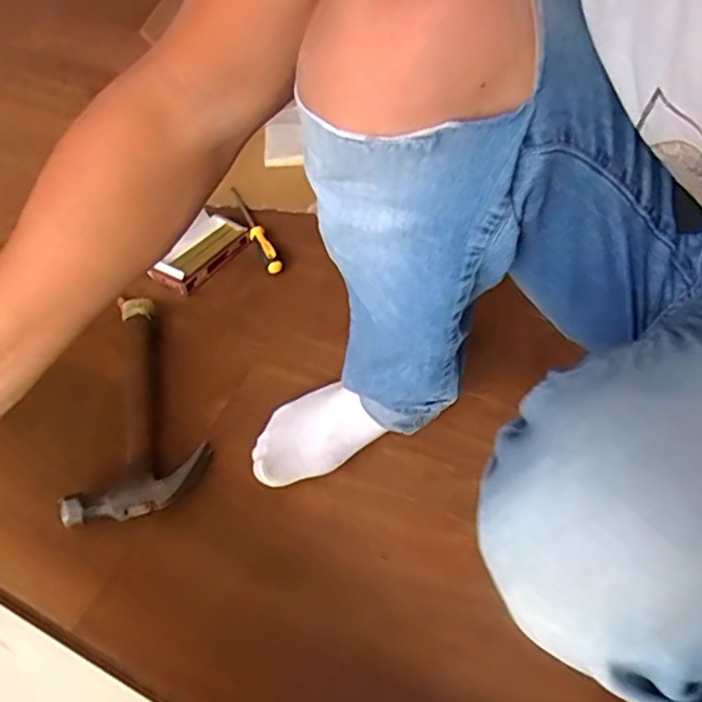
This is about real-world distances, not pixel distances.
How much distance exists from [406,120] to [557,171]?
0.094 metres

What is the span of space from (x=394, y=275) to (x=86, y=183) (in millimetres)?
202

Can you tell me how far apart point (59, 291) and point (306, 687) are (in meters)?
0.387

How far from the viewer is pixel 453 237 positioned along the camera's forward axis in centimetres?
36.2

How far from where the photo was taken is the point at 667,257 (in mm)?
427

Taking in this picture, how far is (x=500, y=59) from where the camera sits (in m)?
0.274

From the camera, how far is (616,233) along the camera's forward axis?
1.254ft

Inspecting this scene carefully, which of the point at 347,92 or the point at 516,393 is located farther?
the point at 516,393

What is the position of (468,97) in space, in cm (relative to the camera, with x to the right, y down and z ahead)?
(5.4, -11.7, 28.4)

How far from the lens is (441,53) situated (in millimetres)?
270

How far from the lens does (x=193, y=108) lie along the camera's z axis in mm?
383

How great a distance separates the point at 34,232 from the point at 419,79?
0.258 metres

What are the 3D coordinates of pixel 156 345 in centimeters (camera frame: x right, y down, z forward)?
(-24.0, -0.6, 75.8)

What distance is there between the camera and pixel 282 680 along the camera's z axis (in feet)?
1.750

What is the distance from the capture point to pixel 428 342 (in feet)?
1.465

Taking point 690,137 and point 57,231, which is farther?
point 57,231

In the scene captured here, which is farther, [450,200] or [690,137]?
[450,200]

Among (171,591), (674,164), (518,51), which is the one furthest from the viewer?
(171,591)

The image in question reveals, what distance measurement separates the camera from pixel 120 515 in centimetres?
61.0

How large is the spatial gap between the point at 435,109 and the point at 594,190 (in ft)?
0.403

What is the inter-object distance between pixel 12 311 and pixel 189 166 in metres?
0.146

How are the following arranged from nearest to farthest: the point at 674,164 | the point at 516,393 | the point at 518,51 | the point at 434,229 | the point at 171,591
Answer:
the point at 518,51 → the point at 674,164 → the point at 434,229 → the point at 171,591 → the point at 516,393

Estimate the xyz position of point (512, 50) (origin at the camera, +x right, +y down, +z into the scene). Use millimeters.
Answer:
(72, -133, 272)
